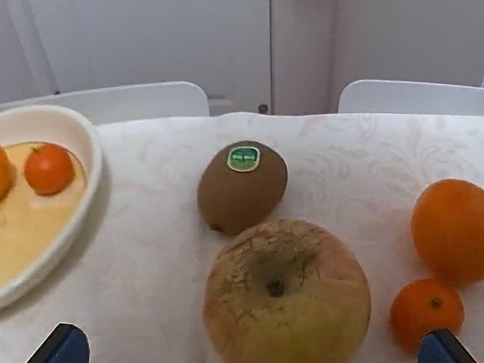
By true physical size, the smaller of the big yellowish apple and the small mandarin is the small mandarin.
the depth move for the big yellowish apple to reach the small mandarin, relative to the camera, is farther
Toward the small mandarin, the big yellowish apple must move in the image in this vertical direction: up.
Pushing the kiwi to the big yellowish apple moves it, in depth from the camera, closer
Relative to the small mandarin, the kiwi is on the right in the image.
